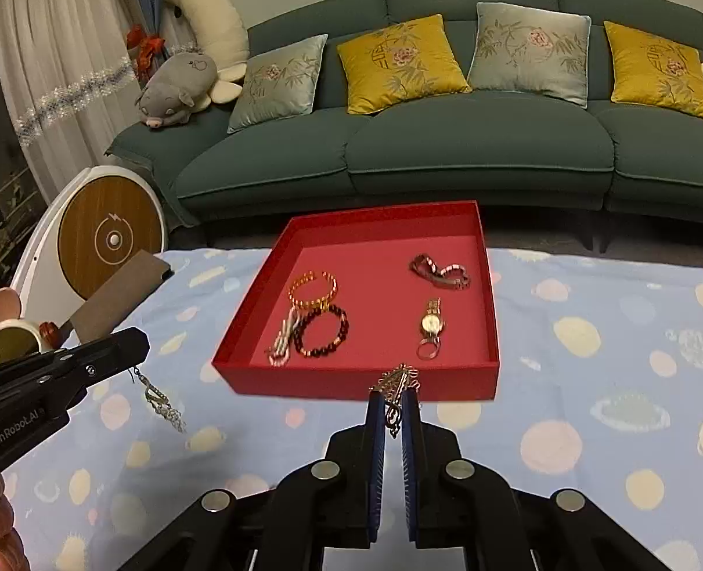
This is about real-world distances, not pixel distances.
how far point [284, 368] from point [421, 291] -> The distance is about 17.3 cm.
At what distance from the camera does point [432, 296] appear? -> 36.5 cm from the camera.
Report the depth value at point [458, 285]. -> That's 35.9 cm.
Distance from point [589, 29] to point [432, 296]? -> Looks like 124.3 cm.
